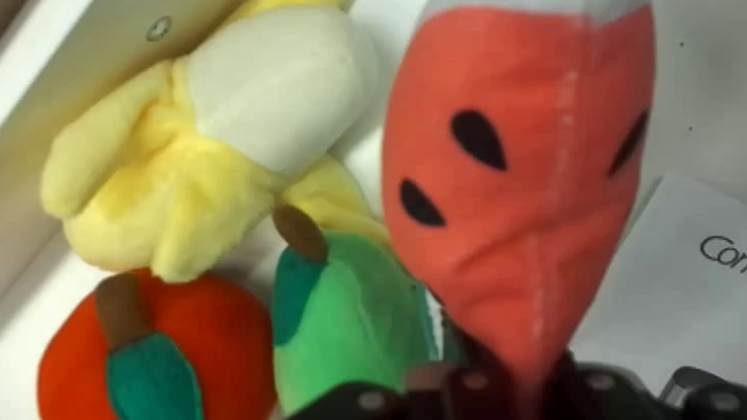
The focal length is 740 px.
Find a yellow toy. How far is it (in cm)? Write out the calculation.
Position in the image: (195, 149)
Opposite edges: (48, 158), (370, 95)
Span in pixels = √((370 - 48)² + (158 - 95)²) = 328 px
True span ≈ 9.4 cm
Depth = focal length × true span / span in pixels = 740 × 9.4 / 328 = 21.2 cm
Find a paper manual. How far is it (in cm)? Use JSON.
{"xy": [736, 301], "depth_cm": 24.4}
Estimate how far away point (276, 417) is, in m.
0.272
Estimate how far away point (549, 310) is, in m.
0.134
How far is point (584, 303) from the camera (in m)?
0.138
